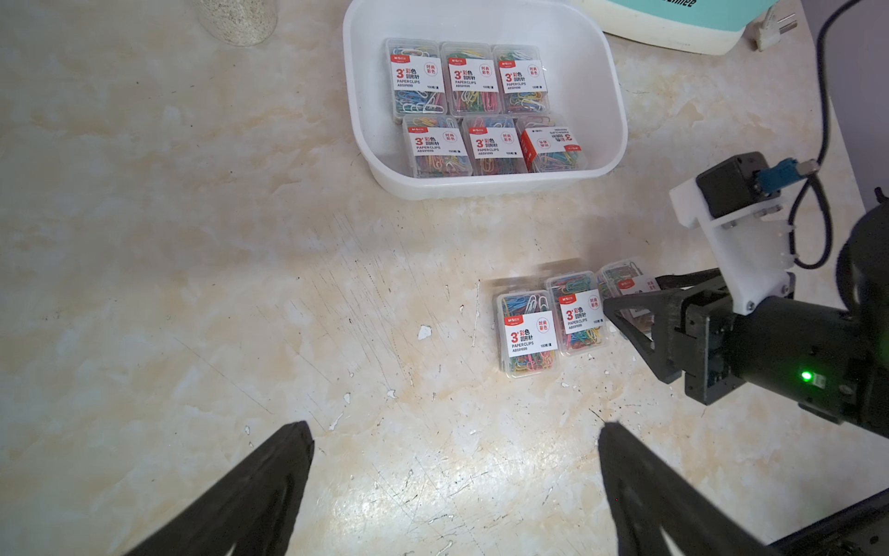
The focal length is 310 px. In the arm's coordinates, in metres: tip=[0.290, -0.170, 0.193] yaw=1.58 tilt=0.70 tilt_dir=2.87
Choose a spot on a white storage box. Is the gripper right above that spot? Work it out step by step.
White storage box: pixel (551, 26)
Going straight down, the gripper lands at: (400, 375)
Gap right in the picture: about 0.136 m
Gap up in the picture: about 0.307 m
Picture right, in the arm's axes = (cos(yaw), sin(yaw)) = (cos(1.58), sin(1.58)) = (-0.009, 1.000)
Picture up, in the arm's axes = (-sin(yaw), cos(yaw)) = (-1.000, -0.009)
Move = gap right * picture right + gap up * picture up = 0.136 * (-0.009, 1.000) + 0.307 * (-1.000, -0.009) = (-0.308, 0.133) m
Target = tip + move = (0.290, -0.170) + (-0.308, 0.133) = (-0.018, -0.037) m
Length of the move = sqrt((-0.308)^2 + 0.133^2) = 0.335 m
Lined up (within 0.02 m)? 0.335 >= 0.02, so no
